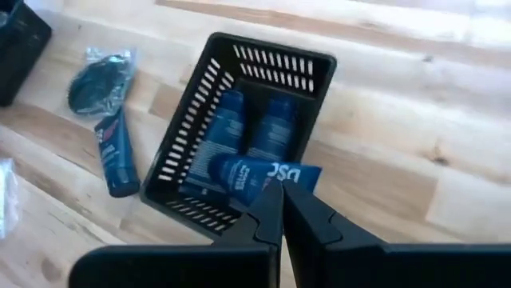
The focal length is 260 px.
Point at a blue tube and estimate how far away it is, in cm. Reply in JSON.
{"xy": [121, 177], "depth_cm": 25.2}
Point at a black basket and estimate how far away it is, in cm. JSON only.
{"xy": [258, 67], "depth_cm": 23.9}
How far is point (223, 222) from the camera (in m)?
0.20
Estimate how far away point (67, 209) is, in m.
0.29
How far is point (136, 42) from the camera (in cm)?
32.3
